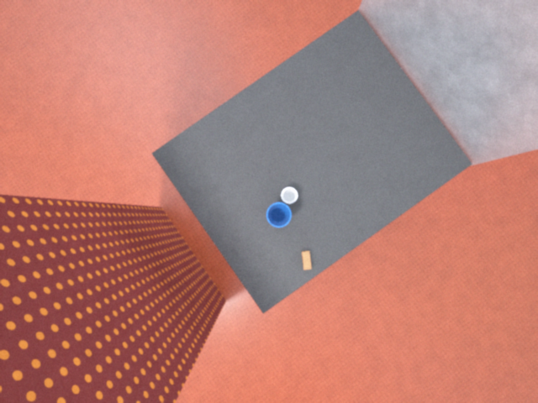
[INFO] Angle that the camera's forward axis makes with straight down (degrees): 3
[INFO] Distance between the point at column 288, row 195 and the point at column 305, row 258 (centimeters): 18.6
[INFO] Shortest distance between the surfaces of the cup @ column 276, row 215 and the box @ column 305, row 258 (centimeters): 9.9
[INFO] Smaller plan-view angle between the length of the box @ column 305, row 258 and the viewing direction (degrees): 4
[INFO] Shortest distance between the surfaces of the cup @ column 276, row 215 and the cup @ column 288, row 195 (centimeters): 1.3
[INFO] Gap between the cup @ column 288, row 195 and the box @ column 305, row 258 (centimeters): 14.1
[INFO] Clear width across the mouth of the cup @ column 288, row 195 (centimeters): 3.7
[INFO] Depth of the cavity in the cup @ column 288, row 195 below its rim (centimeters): 2.9
